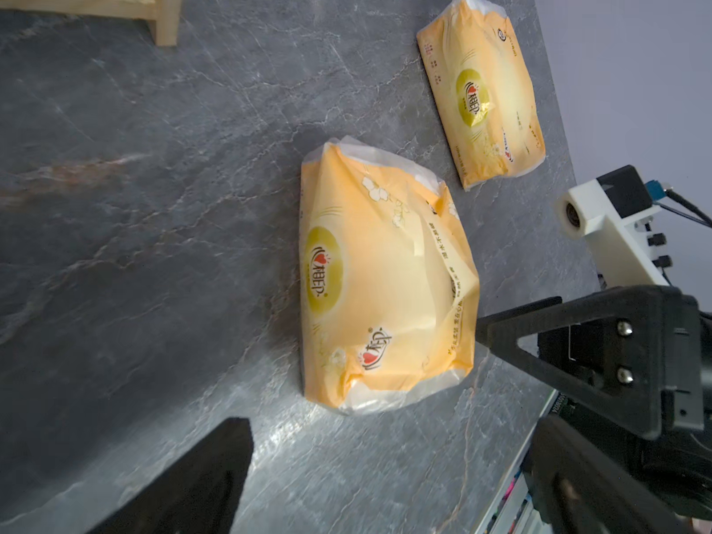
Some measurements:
Please tell me the depth of pixel [60, 335] as seen from the camera. (in centimetres) Roughly is fine. Leave out the unit.
12
Which one's further back, pixel [514, 148] or pixel [512, 376]?
pixel [512, 376]
Need the farther of pixel [247, 90] and pixel [492, 157] from the camera.
pixel [492, 157]
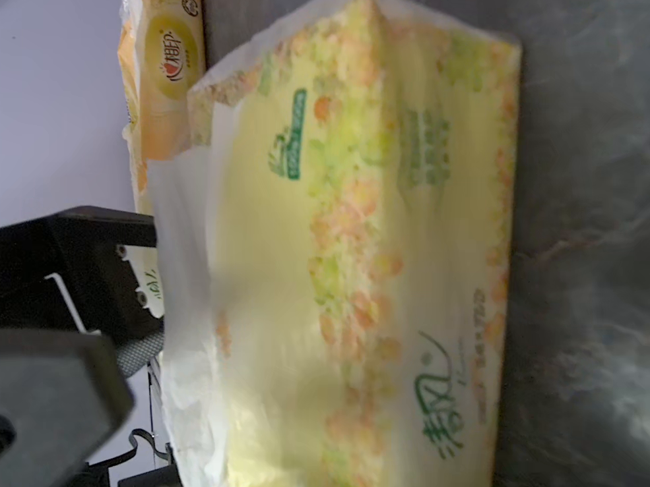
Please tell me the depth of pixel [159, 64] as seen from the camera. (in centimetres) Roughly is fine. Leave out the unit.
27
Which one's further back, pixel [186, 482] or pixel [383, 354]?
pixel [186, 482]
Need the farther of pixel [484, 81] and pixel [100, 292] from the camera.
pixel [100, 292]
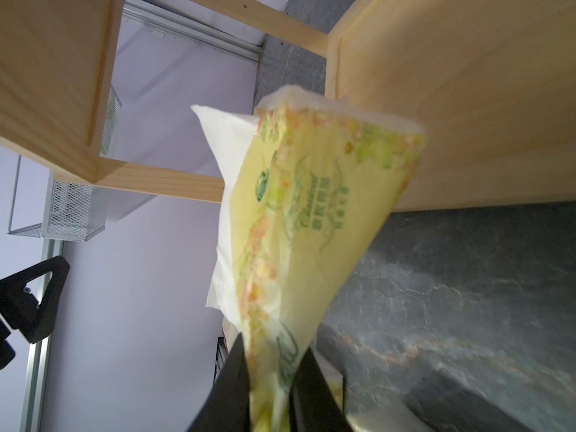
Please tell me the depth of pixel [376, 329] as seen from the camera. (in centimetres) Roughly is fine. Leave out the unit.
19
Which one's further back, pixel [513, 175] or pixel [90, 61]?
pixel [90, 61]
Need the farther of pixel [92, 409] and pixel [468, 15] from the camera.
pixel [92, 409]
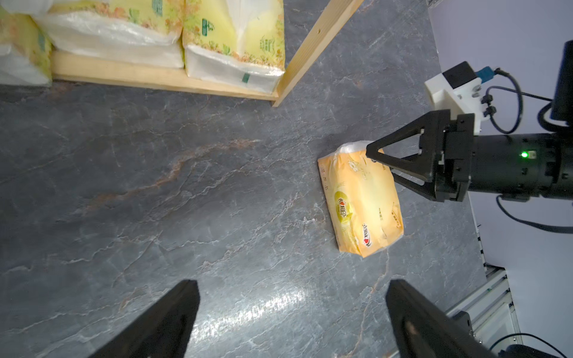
Please tell me the depth of pixel [355, 133] as seen from the camera. (in centimetres) Roughly is fine. Leave out the unit.
34
Which one's further back, pixel [191, 50] or pixel [340, 257]?
pixel [340, 257]
Need the farther of pixel [434, 17] and pixel [235, 106] from the camera.
pixel [434, 17]
